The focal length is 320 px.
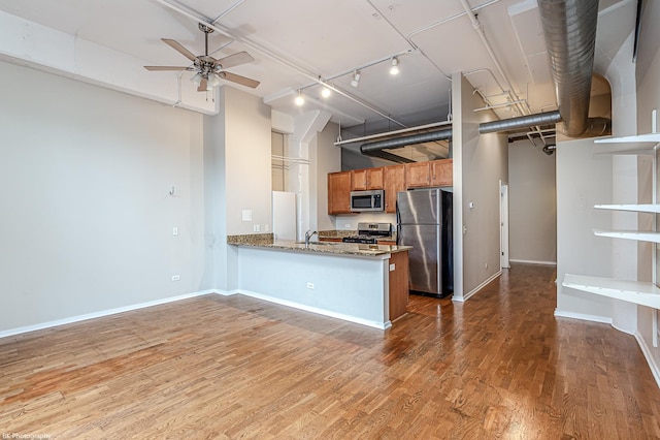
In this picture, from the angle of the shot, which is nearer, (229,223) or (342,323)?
(342,323)

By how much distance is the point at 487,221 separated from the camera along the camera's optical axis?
6.15 m

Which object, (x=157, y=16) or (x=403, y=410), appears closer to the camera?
(x=403, y=410)

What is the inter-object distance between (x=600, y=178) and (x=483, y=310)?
219cm

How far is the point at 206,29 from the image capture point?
3.52m

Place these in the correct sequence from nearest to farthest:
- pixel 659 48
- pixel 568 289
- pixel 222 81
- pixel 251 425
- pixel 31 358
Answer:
pixel 251 425 < pixel 659 48 < pixel 31 358 < pixel 568 289 < pixel 222 81

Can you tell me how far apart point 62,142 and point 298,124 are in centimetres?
398

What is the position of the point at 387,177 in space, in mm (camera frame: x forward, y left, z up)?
(6371, -1151, 861)

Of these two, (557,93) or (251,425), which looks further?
(557,93)

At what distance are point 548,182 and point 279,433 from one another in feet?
28.7

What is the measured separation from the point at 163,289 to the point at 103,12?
3582 mm

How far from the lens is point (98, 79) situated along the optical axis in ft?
13.2

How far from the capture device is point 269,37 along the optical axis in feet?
12.4

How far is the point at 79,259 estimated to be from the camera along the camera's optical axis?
404cm

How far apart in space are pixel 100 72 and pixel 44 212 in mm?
1854

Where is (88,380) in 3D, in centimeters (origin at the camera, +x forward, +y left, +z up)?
(259, 197, -131)

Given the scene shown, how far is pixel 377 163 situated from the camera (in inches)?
344

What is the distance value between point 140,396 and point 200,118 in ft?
14.0

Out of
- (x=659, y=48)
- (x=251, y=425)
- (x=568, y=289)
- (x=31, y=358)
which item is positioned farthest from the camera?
(x=568, y=289)

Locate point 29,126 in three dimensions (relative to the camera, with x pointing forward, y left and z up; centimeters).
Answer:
(367, 348, 108)

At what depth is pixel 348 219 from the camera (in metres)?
7.37

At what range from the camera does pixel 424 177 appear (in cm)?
582

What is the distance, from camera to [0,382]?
256 cm
